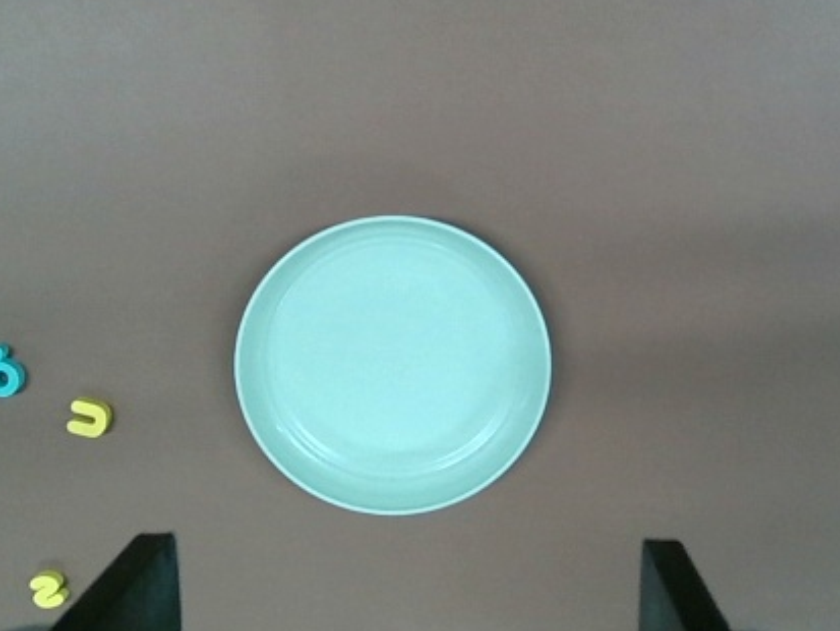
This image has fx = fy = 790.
whats the distance to the blue plate at pixel (393, 353) from the gripper fingers
(Unit: millimeters) Roughly is fine. Tell me briefly.
Close to 354 mm.
